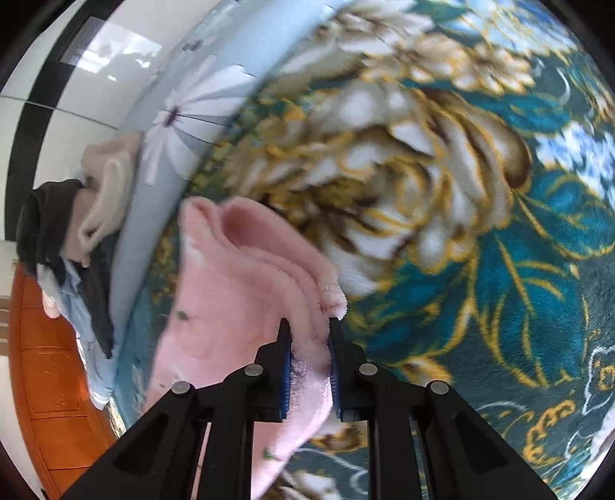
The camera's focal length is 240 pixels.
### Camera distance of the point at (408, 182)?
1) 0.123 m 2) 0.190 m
1

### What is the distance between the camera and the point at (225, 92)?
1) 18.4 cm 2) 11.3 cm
1

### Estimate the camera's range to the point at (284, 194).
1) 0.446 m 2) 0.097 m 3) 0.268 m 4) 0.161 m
4

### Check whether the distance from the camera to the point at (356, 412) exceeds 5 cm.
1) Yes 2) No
1

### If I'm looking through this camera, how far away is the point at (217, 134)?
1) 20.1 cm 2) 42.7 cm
1

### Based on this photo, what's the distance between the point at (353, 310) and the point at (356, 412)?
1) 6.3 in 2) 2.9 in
2

